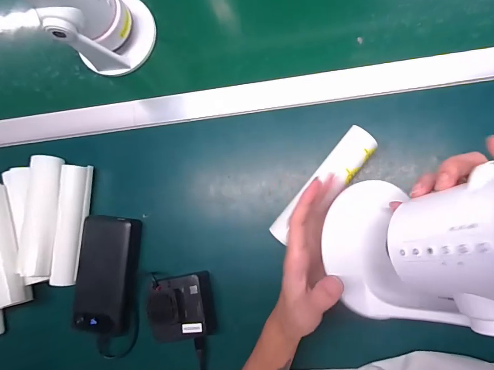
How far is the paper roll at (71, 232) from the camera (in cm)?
45.2
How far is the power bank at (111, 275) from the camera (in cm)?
45.3
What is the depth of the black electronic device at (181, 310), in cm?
42.3
